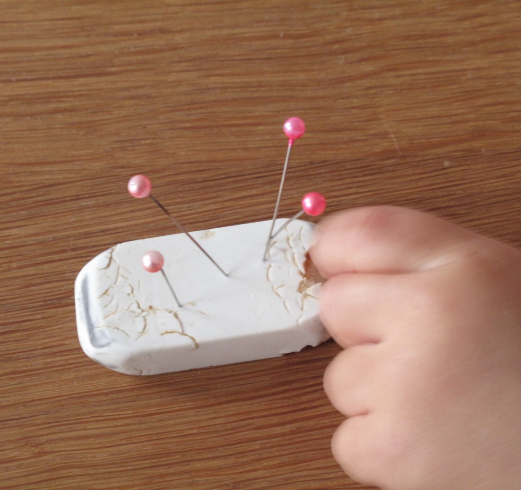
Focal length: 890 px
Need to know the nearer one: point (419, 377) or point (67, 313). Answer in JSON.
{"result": "point (419, 377)"}
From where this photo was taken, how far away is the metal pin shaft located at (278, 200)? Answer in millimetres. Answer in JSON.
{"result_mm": 166}
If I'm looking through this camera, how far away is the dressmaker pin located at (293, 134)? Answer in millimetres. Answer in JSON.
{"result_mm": 157}
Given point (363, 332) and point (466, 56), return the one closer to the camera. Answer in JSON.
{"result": "point (363, 332)"}
